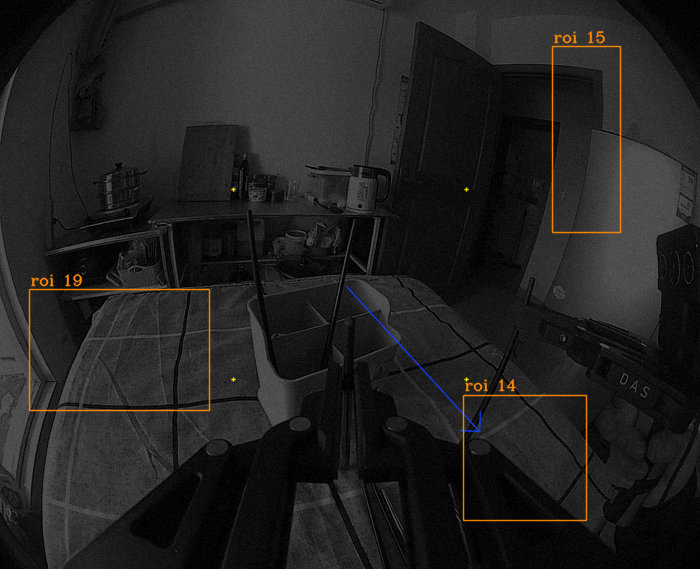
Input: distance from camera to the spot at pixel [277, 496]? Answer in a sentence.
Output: The camera's distance to the spot at pixel [277, 496] comes out to 5 centimeters.
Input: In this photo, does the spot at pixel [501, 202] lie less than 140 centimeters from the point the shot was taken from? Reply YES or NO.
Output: NO
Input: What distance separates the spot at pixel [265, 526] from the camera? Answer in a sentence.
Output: The spot at pixel [265, 526] has a depth from the camera of 4 centimeters.
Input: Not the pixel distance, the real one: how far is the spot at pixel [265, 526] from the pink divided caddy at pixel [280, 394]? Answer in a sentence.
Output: As the crow flies, the spot at pixel [265, 526] to the pink divided caddy at pixel [280, 394] is 20 centimeters.
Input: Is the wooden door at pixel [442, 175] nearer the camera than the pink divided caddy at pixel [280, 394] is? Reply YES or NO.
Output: NO
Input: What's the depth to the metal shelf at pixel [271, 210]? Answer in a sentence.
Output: The range from the camera to the metal shelf at pixel [271, 210] is 118 centimeters.
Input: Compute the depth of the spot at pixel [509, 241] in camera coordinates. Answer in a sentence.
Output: From where the picture was taken, the spot at pixel [509, 241] is about 334 centimeters away.
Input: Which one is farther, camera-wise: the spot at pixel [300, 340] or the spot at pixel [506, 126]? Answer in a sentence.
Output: Of the pair the spot at pixel [300, 340] and the spot at pixel [506, 126], the one farther out is the spot at pixel [506, 126].
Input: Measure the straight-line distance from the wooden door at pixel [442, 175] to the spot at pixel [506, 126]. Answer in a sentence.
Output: The wooden door at pixel [442, 175] and the spot at pixel [506, 126] are 211 centimeters apart.
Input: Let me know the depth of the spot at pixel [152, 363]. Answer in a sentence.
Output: Looking through the camera, the spot at pixel [152, 363] is about 32 centimeters away.
